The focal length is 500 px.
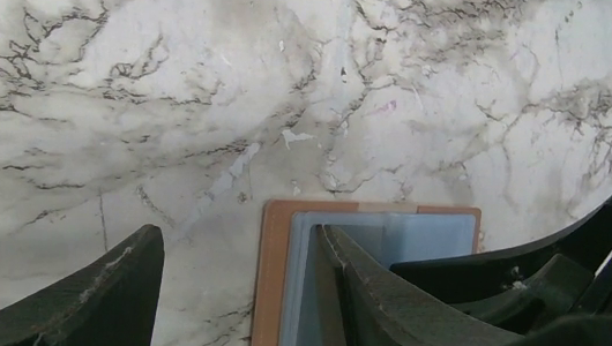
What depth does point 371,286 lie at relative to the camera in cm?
9.7

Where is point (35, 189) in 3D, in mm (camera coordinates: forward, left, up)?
(183, 104, -6)

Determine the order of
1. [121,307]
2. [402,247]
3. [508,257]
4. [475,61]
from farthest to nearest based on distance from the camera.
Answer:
[475,61], [402,247], [508,257], [121,307]

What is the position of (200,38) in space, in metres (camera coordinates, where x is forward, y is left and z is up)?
(0.215, 0.046, 0.059)

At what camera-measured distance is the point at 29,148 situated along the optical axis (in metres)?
0.180

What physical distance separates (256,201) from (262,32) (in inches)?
3.12

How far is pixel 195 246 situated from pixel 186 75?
3.01 inches

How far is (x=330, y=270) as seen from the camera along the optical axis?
121 millimetres

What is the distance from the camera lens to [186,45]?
0.212 meters

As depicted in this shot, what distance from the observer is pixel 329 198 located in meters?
0.265

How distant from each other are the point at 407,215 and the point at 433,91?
7.4cm

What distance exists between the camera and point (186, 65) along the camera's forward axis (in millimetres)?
213

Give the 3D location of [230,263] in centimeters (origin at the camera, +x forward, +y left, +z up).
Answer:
(23.5, 3.6, -4.3)

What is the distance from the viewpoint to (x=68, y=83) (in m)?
0.186

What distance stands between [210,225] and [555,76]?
0.918 feet

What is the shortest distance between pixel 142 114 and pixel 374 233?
14.0cm

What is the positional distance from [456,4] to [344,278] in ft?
0.812

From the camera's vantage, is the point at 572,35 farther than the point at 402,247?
Yes

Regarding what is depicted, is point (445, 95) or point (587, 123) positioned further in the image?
point (587, 123)

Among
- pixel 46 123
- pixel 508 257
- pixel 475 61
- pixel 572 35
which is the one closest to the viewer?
pixel 46 123

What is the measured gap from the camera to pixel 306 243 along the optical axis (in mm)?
255

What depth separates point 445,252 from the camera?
12.12 inches

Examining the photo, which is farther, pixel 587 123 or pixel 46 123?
pixel 587 123
